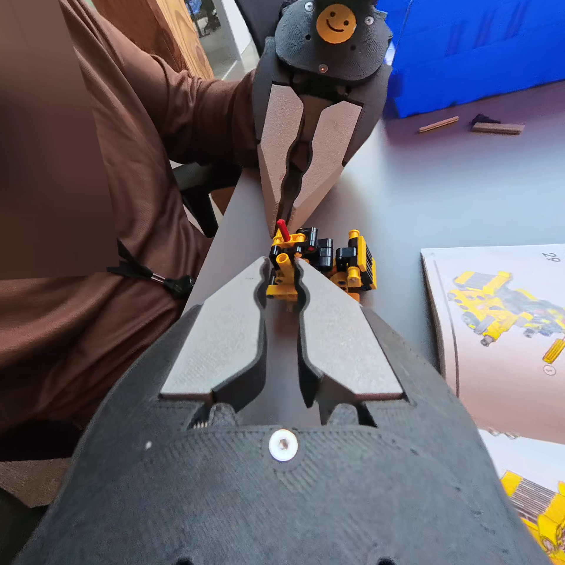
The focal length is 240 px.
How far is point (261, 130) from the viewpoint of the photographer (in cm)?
16.2

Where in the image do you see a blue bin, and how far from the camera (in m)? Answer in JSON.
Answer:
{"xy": [477, 52], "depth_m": 0.228}

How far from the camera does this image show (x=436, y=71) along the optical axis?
244 millimetres

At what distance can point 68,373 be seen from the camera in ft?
0.81

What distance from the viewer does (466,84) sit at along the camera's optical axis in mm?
253

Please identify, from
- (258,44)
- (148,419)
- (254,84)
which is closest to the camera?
(148,419)

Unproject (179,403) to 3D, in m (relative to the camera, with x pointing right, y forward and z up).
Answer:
(-0.027, 0.062, -0.031)

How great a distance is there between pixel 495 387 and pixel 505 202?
0.500ft

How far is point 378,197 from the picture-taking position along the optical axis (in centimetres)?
23.0

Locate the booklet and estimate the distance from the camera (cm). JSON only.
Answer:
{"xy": [495, 321], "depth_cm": 13.1}

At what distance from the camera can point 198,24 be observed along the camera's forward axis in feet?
11.93

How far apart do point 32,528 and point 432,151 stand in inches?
19.77

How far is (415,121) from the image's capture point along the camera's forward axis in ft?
0.92

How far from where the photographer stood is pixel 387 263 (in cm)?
19.0

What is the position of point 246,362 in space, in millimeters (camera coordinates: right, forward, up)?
(-11, 72, -24)

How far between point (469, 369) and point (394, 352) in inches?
3.18

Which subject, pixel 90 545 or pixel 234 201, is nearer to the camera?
pixel 90 545

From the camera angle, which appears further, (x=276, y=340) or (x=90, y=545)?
(x=276, y=340)

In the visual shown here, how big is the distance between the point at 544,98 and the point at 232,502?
40.4 cm
